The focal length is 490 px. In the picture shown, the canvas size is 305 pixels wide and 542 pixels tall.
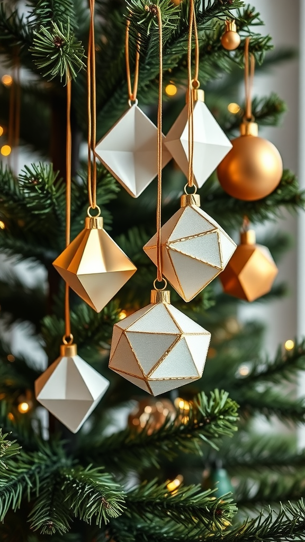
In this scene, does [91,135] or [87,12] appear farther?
[87,12]

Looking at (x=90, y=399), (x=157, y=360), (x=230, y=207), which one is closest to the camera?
(x=157, y=360)

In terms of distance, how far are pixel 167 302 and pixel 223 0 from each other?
23 cm

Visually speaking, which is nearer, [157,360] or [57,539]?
[157,360]

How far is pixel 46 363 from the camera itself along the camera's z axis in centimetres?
54

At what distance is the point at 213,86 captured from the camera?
81 centimetres

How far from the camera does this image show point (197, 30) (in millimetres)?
397

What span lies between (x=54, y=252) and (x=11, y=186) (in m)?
0.12

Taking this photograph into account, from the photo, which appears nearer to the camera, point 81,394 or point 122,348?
point 122,348

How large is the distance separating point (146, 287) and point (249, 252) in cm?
16

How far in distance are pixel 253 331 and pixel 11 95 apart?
53 centimetres

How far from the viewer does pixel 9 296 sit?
687mm

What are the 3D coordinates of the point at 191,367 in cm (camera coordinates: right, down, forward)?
(3, 7, 36)

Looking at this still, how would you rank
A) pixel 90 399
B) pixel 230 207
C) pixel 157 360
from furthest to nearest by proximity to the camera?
pixel 230 207
pixel 90 399
pixel 157 360

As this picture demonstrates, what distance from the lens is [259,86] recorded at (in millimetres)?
1044

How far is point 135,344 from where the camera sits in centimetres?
35

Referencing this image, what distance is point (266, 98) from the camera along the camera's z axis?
1.88 feet

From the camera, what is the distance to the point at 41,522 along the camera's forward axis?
1.25 feet

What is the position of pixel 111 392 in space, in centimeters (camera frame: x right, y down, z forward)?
(-6, 17, 70)

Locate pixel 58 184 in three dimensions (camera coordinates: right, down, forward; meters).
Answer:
(-0.08, -0.08, 0.44)

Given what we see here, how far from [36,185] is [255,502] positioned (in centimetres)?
44

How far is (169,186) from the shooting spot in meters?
0.75

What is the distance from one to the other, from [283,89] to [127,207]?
0.50m
